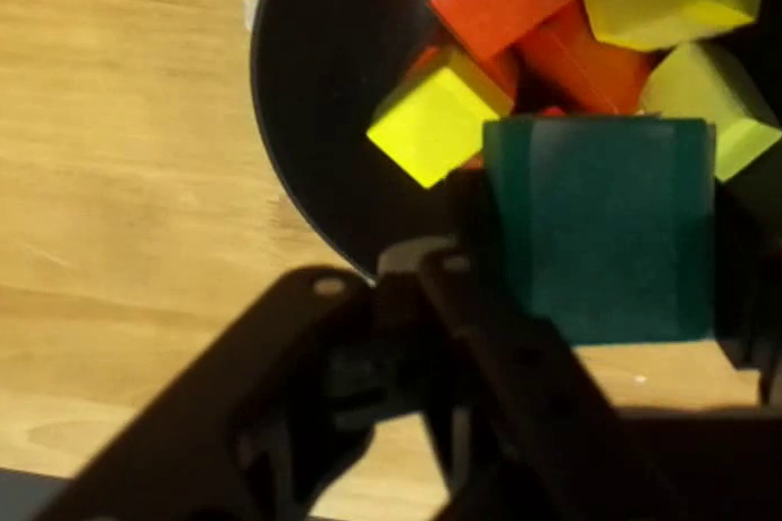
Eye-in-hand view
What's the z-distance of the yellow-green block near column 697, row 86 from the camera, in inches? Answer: Estimated at 9.8 inches.
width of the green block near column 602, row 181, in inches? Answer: About 1.4 inches across.
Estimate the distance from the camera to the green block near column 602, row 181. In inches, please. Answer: Somewhere near 5.5 inches.
